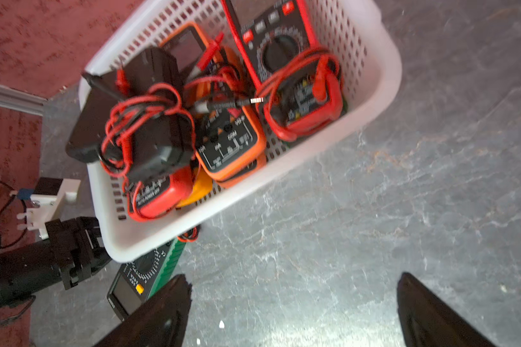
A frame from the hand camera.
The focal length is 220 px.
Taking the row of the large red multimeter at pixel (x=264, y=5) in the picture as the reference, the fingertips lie below it.
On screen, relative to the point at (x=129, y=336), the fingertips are higher.
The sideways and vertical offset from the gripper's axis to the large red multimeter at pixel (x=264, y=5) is 27 millimetres to the left and 126 millimetres up.
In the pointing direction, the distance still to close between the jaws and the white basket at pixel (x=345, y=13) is 157 millimetres.
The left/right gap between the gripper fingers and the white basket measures 46 millimetres to the right.
